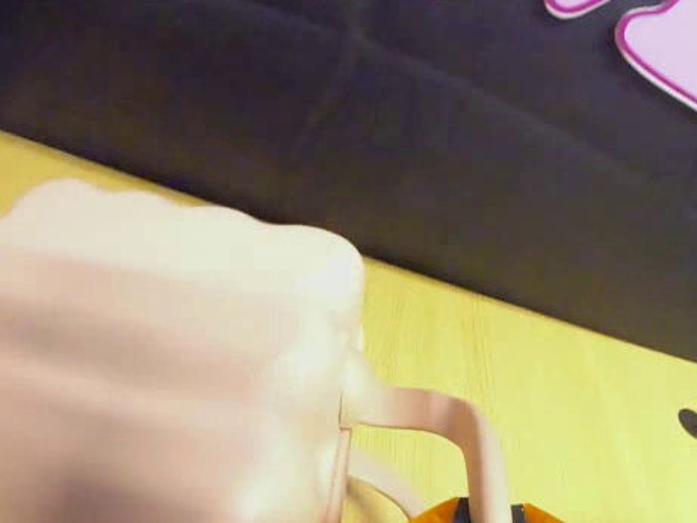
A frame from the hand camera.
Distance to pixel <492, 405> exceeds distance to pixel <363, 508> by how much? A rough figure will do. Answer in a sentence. How much farther pixel <492, 405> is than pixel <363, 508> from the camera: 118 millimeters.
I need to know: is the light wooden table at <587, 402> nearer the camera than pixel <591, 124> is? no
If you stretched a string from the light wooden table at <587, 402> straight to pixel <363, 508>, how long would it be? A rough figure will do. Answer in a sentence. The distance separating the light wooden table at <587, 402> and pixel <363, 508> is roughly 284 millimeters.
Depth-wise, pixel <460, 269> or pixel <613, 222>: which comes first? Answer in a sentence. Between pixel <460, 269> and pixel <613, 222>, the one that comes first in depth is pixel <613, 222>.
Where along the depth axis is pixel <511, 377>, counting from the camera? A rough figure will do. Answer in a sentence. The range from the camera to pixel <511, 377> is 447 millimeters.
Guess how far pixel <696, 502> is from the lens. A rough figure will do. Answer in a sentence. From the lens, pixel <696, 502> is about 347 millimeters away.
